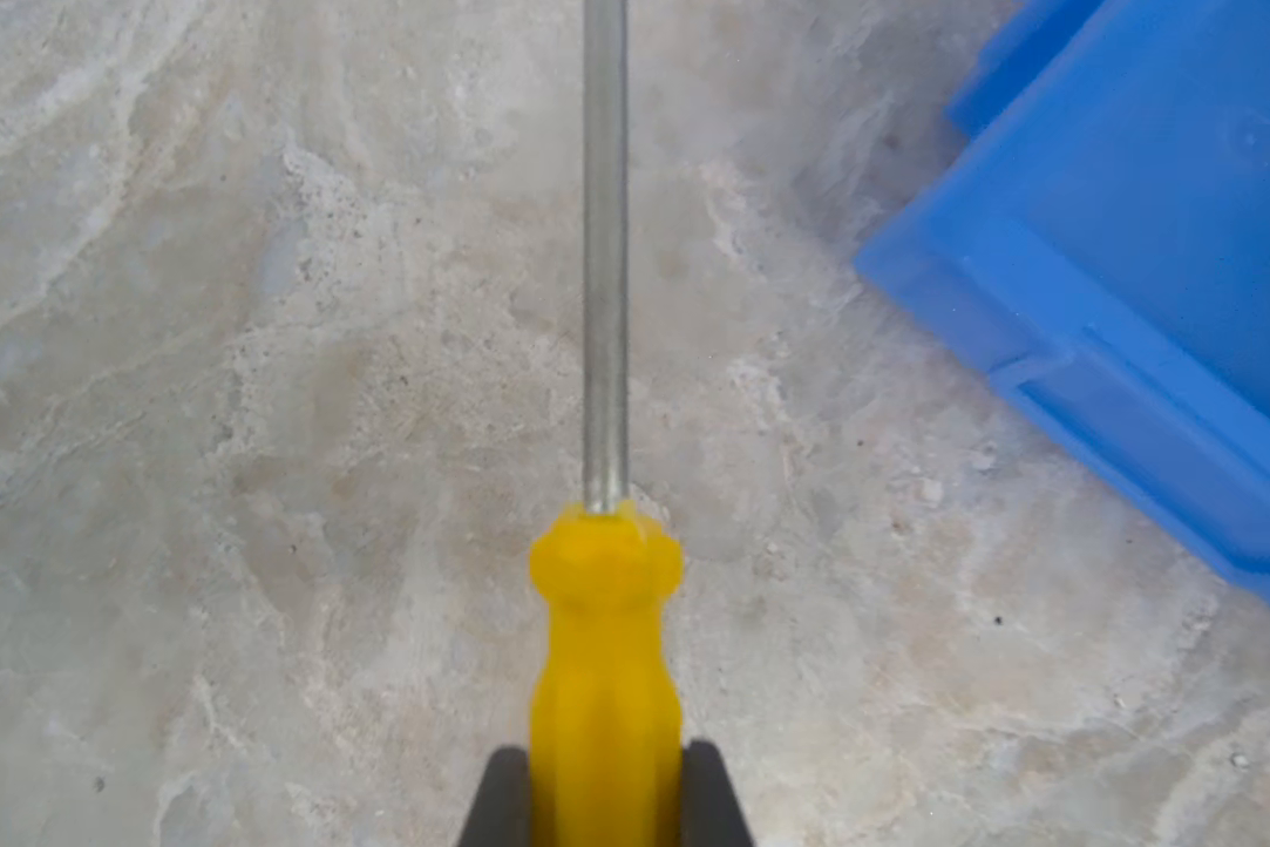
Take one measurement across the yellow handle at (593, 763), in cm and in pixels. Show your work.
True span ≈ 1.6 cm
Edges: (530, 763), (679, 763)
Span in the image = 679 − 530 = 149 px
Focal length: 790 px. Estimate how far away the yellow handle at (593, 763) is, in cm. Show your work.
Distance = focal length × true span ÷ span in the image = 790 × 1.6 ÷ 149 = 8.5 cm
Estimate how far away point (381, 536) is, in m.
0.191
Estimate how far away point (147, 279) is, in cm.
19.7
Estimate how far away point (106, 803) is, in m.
0.176
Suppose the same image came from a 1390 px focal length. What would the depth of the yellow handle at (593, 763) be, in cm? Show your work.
Distance = focal length × true span ÷ span in the image = 1390 × 1.6 ÷ 149 = 14.9 cm
